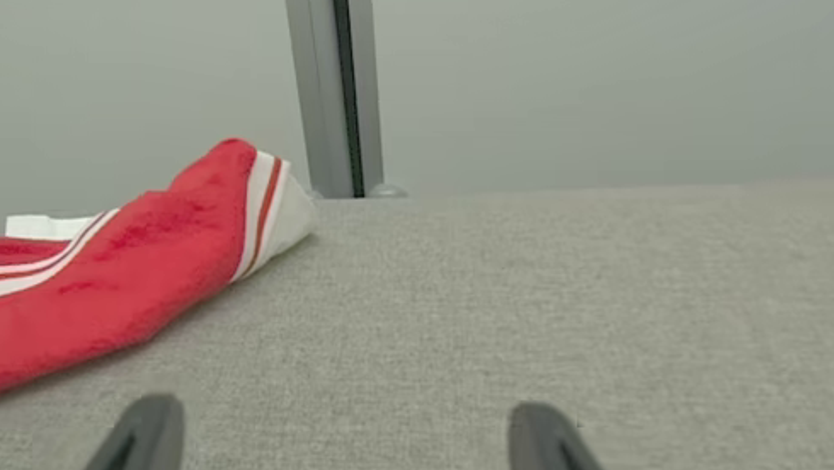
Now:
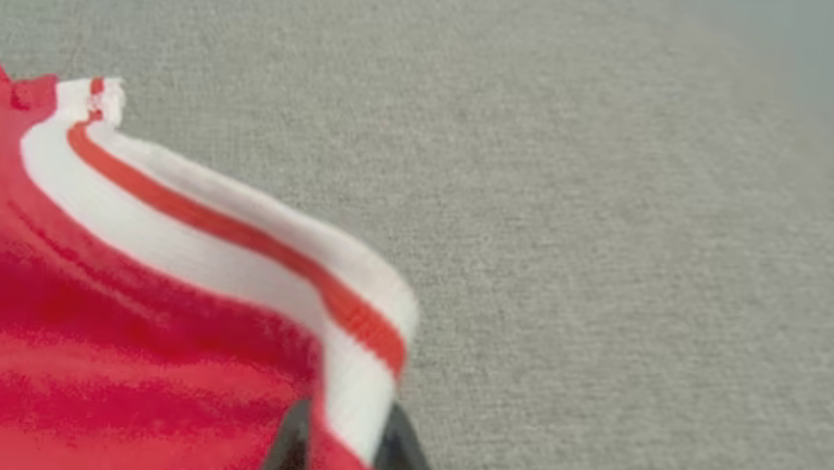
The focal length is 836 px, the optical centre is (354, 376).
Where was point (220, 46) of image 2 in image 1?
[749, 250]
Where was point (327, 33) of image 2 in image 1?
[832, 237]
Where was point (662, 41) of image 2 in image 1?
out of view
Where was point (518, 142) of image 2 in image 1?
out of view
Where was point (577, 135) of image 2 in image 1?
out of view
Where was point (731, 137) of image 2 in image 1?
out of view
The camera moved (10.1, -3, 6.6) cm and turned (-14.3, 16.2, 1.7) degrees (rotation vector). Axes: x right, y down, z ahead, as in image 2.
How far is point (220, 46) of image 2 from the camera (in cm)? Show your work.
Match in image 1: (749, 250)
Lens distortion: small
Corrected for the turn = (749, 250) rotated by (14.3, -16.2, -1.7) degrees = (497, 36)
Parallax in x = 497 - 220 = 277 px
Pixels from centre = 497 - 354 = 143 px
Depth = (focal length * move right - pixels from centre * move ahead) / parallax = (836 * 10.1 - 143 * 6.6) / 277 = (8443.6 - 943.8) / 277 = 7499.8 / 277 = 27.1 cm
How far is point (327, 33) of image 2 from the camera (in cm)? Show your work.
Match in image 1: (832, 237)
Lens distortion: small
Corrected for the turn = (832, 237) rotated by (14.3, -16.2, -1.7) degrees = (570, 26)
Parallax in x = 570 - 327 = 243 px
Pixels from centre = 570 - 354 = 216 px
Depth = (focal length * move right - pixels from centre * move ahead) / parallax = (836 * 10.1 - 216 * 6.6) / 243 = (8443.6 - 1425.6) / 243 = 7018 / 243 = 28.9 cm
